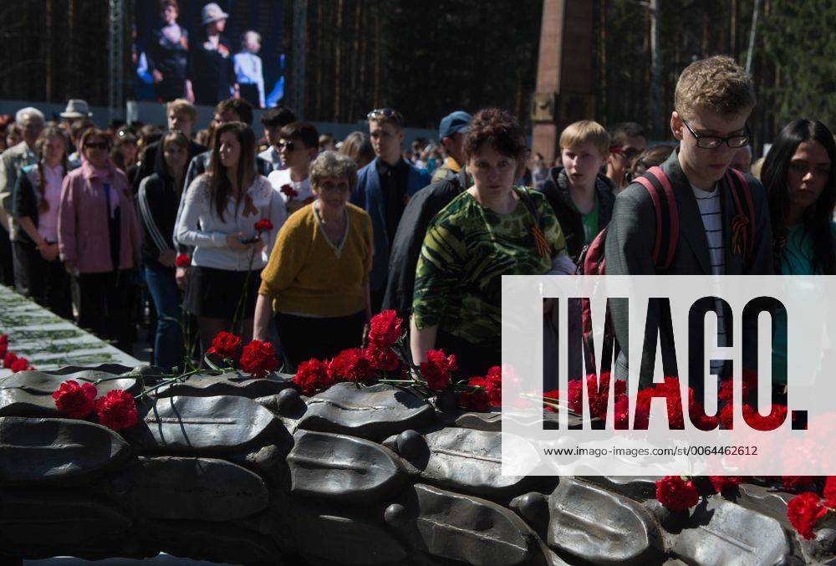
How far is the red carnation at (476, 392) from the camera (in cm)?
221.1
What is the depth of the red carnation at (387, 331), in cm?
234.8
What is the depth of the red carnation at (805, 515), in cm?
161.1
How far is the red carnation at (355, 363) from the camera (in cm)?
231.1
